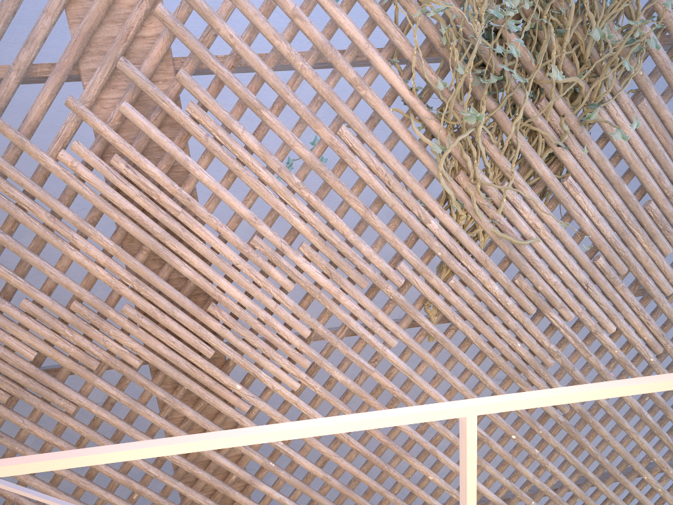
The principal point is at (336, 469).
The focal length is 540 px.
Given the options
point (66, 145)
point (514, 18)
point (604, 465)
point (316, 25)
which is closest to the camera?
point (66, 145)

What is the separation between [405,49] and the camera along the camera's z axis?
151 centimetres

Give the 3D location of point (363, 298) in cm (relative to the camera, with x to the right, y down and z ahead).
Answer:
(9, -55, 174)

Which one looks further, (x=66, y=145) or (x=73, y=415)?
(x=73, y=415)

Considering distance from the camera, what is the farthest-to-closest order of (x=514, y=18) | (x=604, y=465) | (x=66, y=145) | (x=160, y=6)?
(x=604, y=465)
(x=514, y=18)
(x=66, y=145)
(x=160, y=6)

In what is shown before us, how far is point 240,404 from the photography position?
5.83ft

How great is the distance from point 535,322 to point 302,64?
111 cm

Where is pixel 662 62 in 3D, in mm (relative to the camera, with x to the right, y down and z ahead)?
(1014, -1267, 1680)

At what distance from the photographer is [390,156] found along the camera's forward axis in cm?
160

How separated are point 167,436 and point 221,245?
0.65 metres

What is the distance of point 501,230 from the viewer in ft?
5.81

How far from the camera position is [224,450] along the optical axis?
1.89m

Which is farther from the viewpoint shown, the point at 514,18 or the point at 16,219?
the point at 514,18

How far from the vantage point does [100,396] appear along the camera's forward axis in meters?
3.20

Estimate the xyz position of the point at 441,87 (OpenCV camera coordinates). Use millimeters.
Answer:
(294, -1070, 1514)

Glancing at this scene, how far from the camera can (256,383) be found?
129 inches

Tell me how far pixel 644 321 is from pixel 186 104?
2.38 meters

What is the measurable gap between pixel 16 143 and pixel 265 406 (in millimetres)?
955

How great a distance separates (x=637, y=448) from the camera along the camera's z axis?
2295 mm

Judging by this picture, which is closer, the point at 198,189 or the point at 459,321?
the point at 459,321

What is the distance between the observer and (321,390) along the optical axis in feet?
5.98

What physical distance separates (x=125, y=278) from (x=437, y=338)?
100 cm

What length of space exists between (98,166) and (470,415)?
1.51 m
